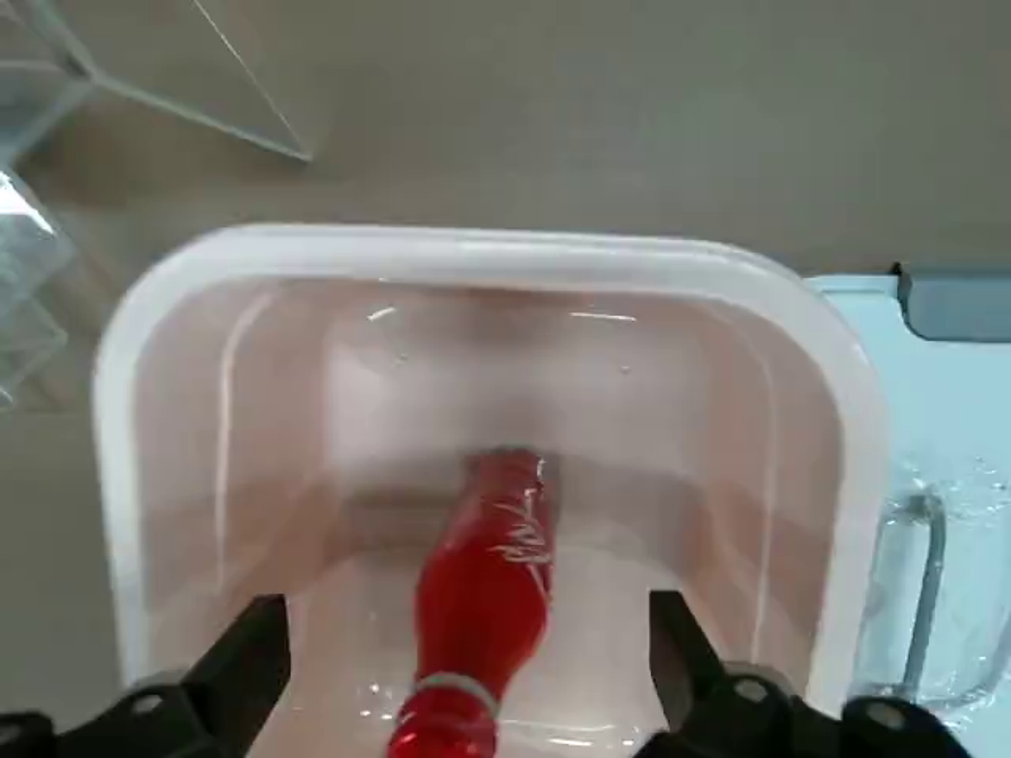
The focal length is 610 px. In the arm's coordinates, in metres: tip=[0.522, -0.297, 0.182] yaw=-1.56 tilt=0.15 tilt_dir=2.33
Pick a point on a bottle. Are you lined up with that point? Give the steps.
Bottle: at (482, 599)
Going straight down, the gripper lands at: (527, 416)
Offset right in the image ≈ -0.005 m
Offset up in the image ≈ -0.028 m
Image right, in the arm's axes = (cos(yaw), sin(yaw)) = (cos(-1.56), sin(-1.56)) = (0.011, -1.000)
Image up, in the arm's axes = (-sin(yaw), cos(yaw)) = (1.000, 0.011)
Move = offset right × image right + offset up × image up = -0.005 × (0.011, -1.000) + (-0.028) × (1.000, 0.011) = (-0.028, 0.005) m
Target = tip + move = (0.522, -0.297) + (-0.028, 0.005) = (0.494, -0.292) m
Distance to move = √((-0.028)² + 0.005²) = 0.028 m
Lined up (within 0.02 m)? 0.028 ≥ 0.02, so no
